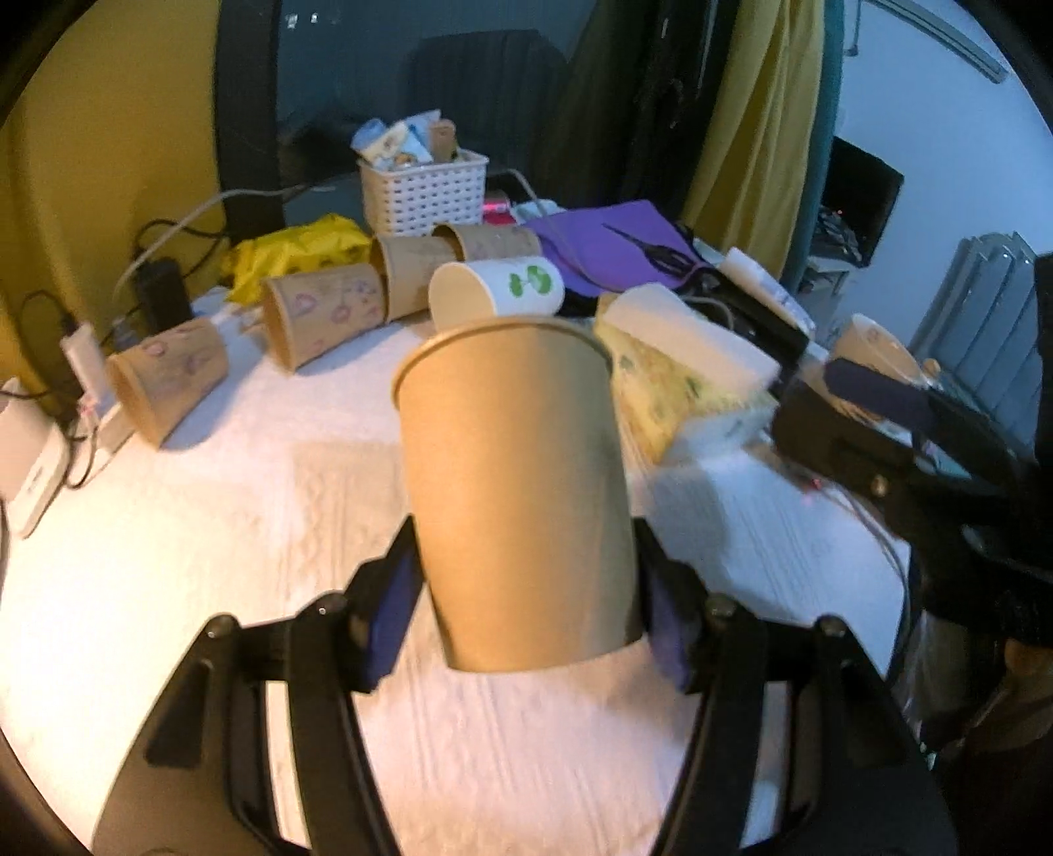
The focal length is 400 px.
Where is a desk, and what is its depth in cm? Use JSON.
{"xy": [197, 526], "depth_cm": 17.2}
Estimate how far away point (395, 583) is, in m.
0.085
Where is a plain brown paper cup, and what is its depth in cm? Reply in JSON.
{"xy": [514, 474], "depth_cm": 8.8}
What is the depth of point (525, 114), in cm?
58.7
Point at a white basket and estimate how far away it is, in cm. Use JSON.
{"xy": [425, 193], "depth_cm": 29.2}
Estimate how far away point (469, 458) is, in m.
0.090
